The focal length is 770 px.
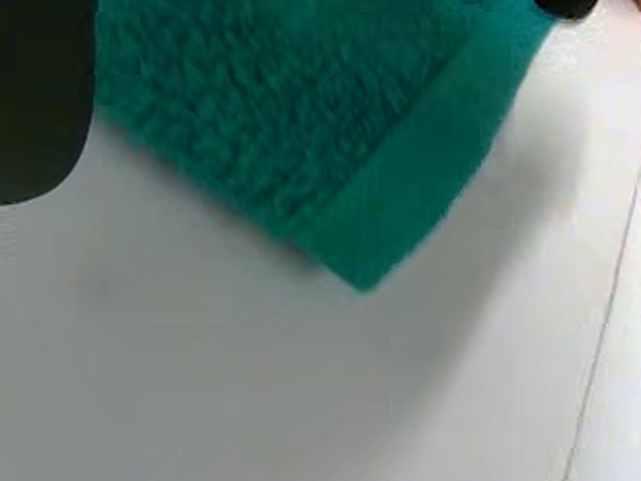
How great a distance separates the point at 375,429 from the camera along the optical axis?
13.8 centimetres

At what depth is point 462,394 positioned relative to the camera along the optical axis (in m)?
0.150

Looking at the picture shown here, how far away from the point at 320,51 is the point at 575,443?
0.100 meters

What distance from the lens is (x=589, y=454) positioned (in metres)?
0.157

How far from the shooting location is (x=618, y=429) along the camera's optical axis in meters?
0.164

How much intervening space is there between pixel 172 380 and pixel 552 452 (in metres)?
0.076

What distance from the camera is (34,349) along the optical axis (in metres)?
0.120

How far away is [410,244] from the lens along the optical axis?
0.535ft

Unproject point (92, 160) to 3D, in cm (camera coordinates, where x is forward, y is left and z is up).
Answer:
(14.1, 4.1, 1.5)

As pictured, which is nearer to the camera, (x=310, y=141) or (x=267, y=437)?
(x=267, y=437)

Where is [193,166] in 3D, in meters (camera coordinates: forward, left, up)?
(0.148, 0.024, 0.014)

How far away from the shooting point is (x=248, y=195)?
0.150 meters

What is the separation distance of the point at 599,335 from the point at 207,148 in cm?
9.8

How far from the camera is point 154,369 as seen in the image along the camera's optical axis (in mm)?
126

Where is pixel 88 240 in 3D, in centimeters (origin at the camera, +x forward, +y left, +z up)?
(13.2, 3.9, 0.0)

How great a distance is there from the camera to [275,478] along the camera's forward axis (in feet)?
0.412

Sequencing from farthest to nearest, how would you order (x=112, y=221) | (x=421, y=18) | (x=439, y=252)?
(x=421, y=18)
(x=439, y=252)
(x=112, y=221)

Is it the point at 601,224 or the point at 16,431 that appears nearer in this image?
the point at 16,431

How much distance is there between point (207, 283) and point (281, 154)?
33 millimetres

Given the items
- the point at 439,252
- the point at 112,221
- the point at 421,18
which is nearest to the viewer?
the point at 112,221

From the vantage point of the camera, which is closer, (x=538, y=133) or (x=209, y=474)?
(x=209, y=474)

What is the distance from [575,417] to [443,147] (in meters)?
0.067

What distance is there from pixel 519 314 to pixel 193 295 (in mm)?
73
